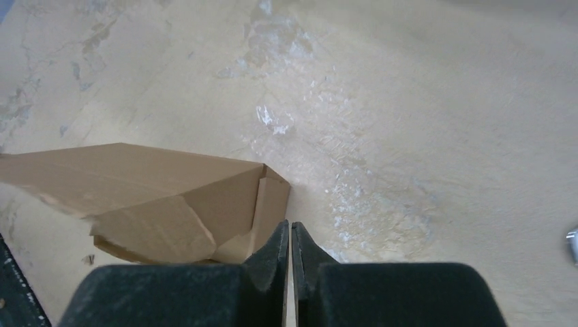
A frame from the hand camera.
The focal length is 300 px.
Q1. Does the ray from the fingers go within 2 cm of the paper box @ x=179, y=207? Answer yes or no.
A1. No

